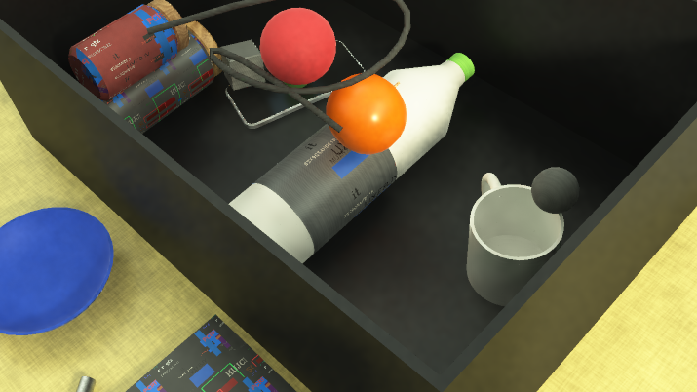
The range from the camera to the jar located at (127, 50) is 81.0 cm.
The ball located at (297, 46) appears at a camera distance of 68.7 cm.
The point at (497, 71) is farther from the camera than the point at (302, 237) by 15.9 cm.
The point at (643, 124) is at a depth of 79.6 cm.
The point at (580, 194) is at a depth of 82.7 cm.
A string stretched from the jar located at (127, 50) to the point at (519, 51) would measure 39.9 cm.
